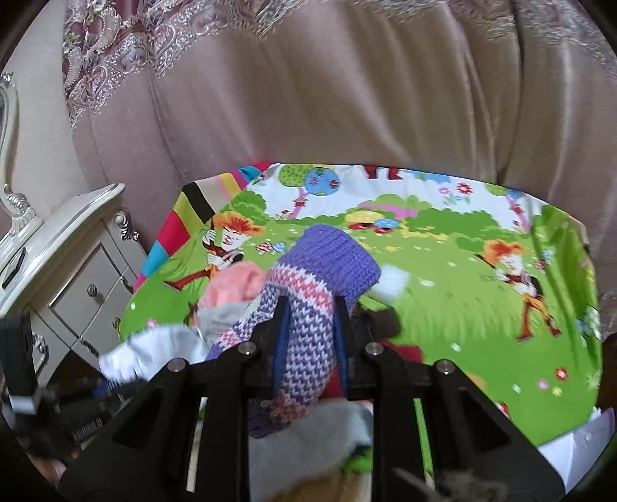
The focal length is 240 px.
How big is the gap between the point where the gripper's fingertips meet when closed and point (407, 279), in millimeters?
255

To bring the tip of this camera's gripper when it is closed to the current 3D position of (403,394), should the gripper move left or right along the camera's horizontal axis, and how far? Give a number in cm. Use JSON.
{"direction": "right", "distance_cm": 2.6}

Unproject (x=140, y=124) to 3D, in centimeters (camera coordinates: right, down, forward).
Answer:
(-49.0, -33.3, 49.3)

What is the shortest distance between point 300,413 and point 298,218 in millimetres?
496

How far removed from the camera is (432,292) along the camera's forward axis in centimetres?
33.7

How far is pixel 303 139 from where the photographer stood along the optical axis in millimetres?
589

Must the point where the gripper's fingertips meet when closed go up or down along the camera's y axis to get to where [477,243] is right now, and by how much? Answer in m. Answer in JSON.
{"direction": "up", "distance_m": 0.030}

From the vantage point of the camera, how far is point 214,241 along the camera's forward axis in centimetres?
48.0

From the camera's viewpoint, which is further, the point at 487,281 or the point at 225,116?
the point at 225,116

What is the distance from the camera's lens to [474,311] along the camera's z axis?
292 mm

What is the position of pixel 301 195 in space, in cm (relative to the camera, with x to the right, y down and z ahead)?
(-2.8, -12.3, 64.4)

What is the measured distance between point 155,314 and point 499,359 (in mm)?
526

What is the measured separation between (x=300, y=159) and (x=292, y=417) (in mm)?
641

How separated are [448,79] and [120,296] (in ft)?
2.982

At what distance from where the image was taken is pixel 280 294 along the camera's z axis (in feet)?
0.381

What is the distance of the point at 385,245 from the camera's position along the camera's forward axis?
448 millimetres

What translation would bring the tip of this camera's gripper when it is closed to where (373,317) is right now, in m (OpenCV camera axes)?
(0.075, 0.057, 0.146)

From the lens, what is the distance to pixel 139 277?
0.345 metres

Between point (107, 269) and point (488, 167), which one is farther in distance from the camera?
point (488, 167)

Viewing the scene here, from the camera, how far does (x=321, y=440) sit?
6.30 inches

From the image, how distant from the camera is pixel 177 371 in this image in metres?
0.062

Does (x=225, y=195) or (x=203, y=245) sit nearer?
(x=203, y=245)

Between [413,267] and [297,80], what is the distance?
46.7 centimetres

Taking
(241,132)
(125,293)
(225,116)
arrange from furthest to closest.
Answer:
(241,132)
(225,116)
(125,293)

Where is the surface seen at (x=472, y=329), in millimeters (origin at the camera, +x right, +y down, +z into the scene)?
(232, 127, 269)

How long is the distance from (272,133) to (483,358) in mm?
673

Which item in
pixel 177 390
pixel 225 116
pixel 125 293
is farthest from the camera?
pixel 225 116
